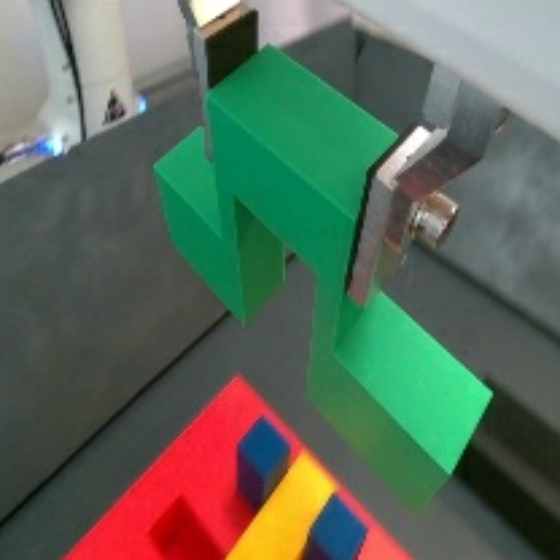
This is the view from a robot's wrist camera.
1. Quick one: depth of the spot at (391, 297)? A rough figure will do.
About 23 inches
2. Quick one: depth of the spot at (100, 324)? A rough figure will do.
About 17 inches
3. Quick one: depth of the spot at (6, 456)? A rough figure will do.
About 15 inches
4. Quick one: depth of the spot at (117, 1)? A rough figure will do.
About 22 inches
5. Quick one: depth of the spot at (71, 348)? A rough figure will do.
About 16 inches
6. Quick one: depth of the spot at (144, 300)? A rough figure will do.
About 18 inches
